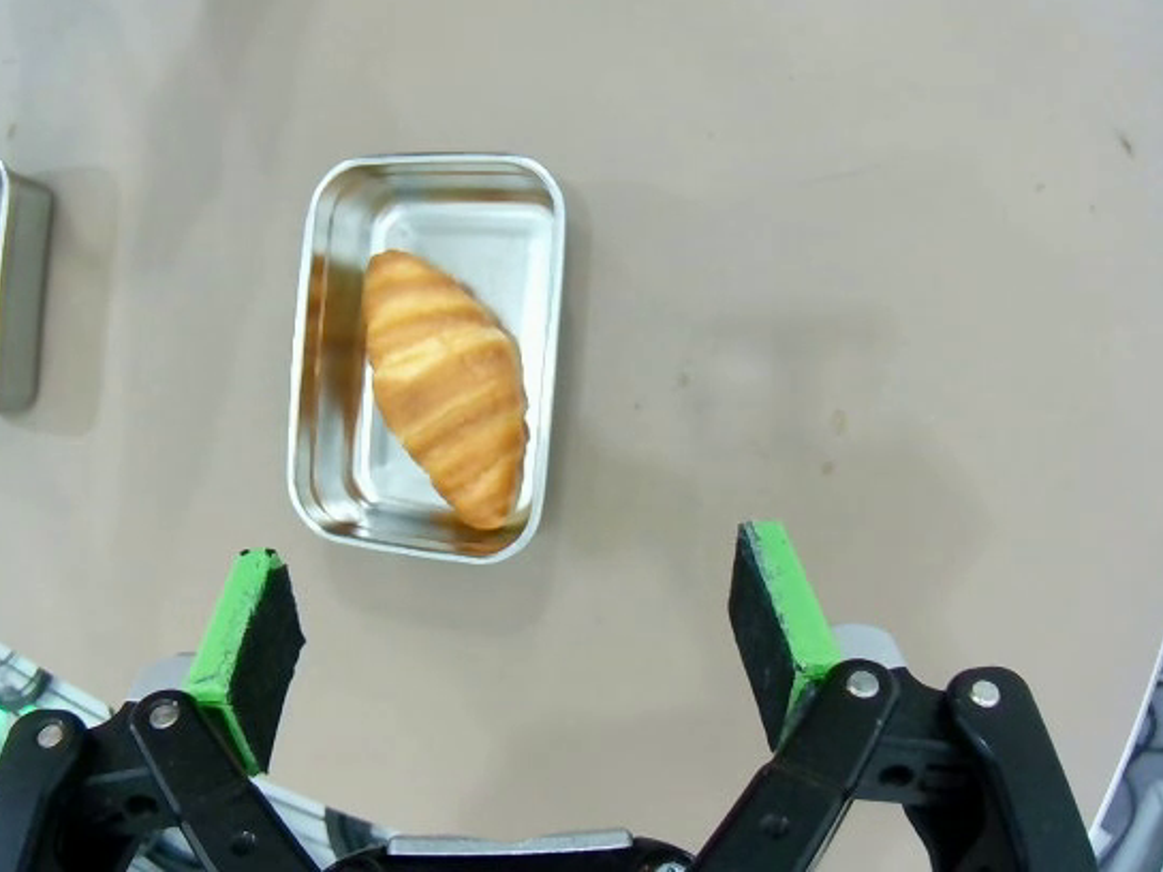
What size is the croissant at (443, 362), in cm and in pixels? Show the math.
Physical span ≈ 12.4 cm
Edges: (430, 266), (467, 522)
Apparent span = √((467 − 430)² + (522 − 266)²) = 259 px
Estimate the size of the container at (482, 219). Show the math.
Physical span ≈ 19.1 cm
Edges: (408, 554), (440, 154)
Apparent span = √((440 − 408)² + (554 − 154)²) = 401 px
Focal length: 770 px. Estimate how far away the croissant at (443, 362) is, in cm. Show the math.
Depth = focal length × physical span ÷ apparent span = 770 × 12.4 ÷ 259 = 36.9 cm
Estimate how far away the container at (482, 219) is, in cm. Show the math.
Depth = focal length × physical span ÷ apparent span = 770 × 19.1 ÷ 401 = 36.7 cm
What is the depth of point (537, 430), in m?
0.379
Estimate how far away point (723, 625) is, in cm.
35.8
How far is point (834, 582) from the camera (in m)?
0.343
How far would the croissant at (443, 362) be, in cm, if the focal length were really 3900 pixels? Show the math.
Depth = focal length × physical span ÷ apparent span = 3900 × 12.4 ÷ 259 = 186.7 cm
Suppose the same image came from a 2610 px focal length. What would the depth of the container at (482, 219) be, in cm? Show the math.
Depth = focal length × physical span ÷ apparent span = 2610 × 19.1 ÷ 401 = 124.3 cm
